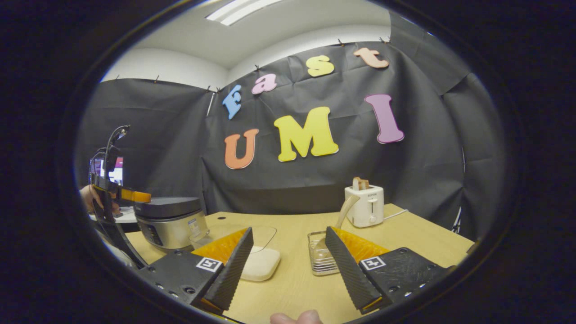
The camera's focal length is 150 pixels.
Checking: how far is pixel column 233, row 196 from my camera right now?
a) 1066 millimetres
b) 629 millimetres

a

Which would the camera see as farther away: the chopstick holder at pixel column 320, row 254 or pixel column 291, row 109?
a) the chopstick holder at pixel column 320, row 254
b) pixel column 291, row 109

b

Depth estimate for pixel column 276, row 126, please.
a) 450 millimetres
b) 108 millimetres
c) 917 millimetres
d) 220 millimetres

c

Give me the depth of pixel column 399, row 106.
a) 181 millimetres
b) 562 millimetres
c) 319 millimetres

b

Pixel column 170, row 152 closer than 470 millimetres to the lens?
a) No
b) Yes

a

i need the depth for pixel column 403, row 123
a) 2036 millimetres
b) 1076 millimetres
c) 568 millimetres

c

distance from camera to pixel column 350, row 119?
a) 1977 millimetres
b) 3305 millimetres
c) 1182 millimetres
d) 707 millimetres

d

